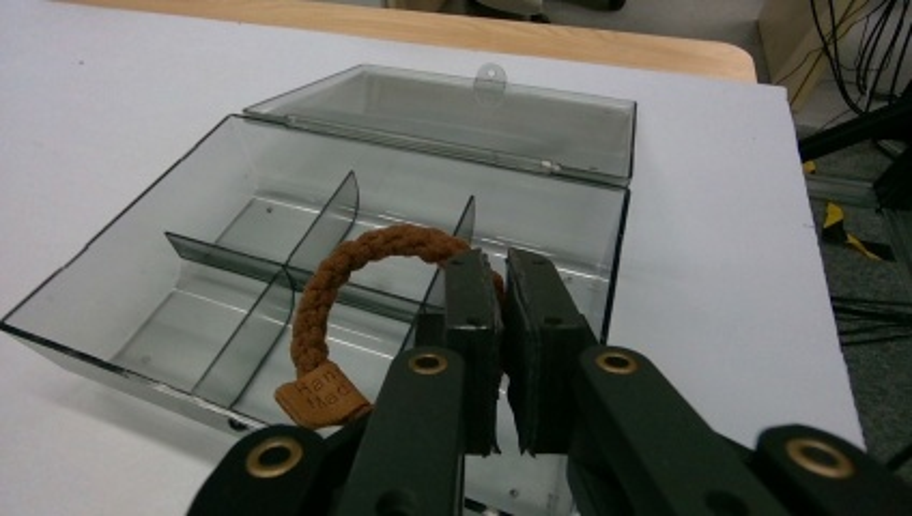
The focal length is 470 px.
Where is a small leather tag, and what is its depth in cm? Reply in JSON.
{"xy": [321, 400], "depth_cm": 8.1}
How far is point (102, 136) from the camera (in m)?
0.283
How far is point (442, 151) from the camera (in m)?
0.198
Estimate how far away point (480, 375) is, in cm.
7.6
